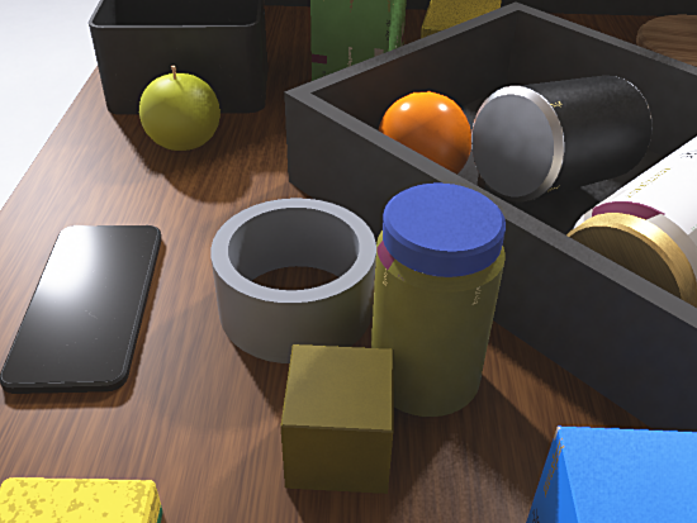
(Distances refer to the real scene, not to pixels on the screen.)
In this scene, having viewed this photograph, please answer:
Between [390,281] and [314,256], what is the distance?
144 millimetres

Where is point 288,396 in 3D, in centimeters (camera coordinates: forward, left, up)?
(33.7, 2.8, -6.2)

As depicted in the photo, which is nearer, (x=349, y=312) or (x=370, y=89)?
(x=349, y=312)

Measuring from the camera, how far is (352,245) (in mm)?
443

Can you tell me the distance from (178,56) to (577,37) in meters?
0.328

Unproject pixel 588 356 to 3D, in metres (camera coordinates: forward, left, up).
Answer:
(0.400, -0.131, -0.052)

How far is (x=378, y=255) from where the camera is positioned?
345 millimetres

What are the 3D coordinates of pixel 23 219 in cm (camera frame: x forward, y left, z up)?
(51.7, 23.0, 3.0)

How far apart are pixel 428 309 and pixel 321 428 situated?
0.237 feet

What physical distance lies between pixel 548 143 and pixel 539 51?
0.222 meters

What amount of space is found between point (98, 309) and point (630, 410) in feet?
1.014

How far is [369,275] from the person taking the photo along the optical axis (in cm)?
41.2

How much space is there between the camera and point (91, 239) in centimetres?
48.8

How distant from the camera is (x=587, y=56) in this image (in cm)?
60.2

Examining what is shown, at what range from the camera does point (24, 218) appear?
518 mm

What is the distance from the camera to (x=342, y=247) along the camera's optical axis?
0.457 metres

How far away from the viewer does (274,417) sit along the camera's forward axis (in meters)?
0.389

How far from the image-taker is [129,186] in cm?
55.0

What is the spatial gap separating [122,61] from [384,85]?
0.220m
